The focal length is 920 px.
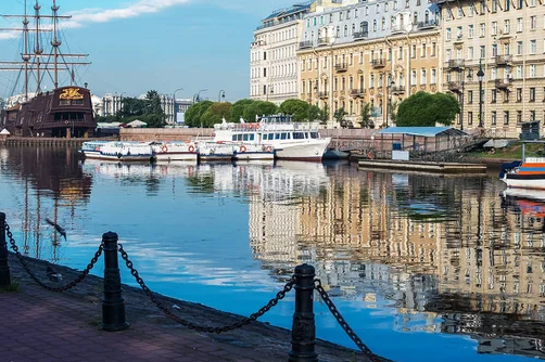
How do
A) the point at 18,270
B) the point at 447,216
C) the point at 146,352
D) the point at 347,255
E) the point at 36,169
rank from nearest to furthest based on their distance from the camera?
the point at 146,352 < the point at 18,270 < the point at 347,255 < the point at 447,216 < the point at 36,169

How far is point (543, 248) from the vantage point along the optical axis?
27.8 meters

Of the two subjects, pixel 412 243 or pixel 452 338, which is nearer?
pixel 452 338

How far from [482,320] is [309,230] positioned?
51.6ft

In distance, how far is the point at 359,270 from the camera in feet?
77.3

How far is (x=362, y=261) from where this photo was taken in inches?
989

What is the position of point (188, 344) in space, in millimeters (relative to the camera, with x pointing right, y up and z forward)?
(-1107, -2151, 12206)

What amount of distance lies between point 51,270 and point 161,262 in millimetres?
5853

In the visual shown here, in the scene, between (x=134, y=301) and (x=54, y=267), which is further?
(x=54, y=267)

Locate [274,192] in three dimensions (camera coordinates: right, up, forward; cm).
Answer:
(9, -64, 5208)

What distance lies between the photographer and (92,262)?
542 inches

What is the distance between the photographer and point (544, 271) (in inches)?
916

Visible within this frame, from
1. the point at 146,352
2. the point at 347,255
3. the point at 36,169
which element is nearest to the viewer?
the point at 146,352

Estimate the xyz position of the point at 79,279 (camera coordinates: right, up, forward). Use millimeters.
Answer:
(-3020, -1540, 14561)

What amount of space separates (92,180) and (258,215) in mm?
28113

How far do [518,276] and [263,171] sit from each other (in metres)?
54.2

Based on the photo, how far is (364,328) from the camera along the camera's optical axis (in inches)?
666

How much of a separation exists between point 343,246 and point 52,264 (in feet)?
32.0

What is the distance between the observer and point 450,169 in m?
69.6

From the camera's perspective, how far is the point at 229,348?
12140 millimetres

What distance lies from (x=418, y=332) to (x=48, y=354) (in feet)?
24.3

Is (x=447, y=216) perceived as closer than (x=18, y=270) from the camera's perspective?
No

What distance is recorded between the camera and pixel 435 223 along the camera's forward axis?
35176mm
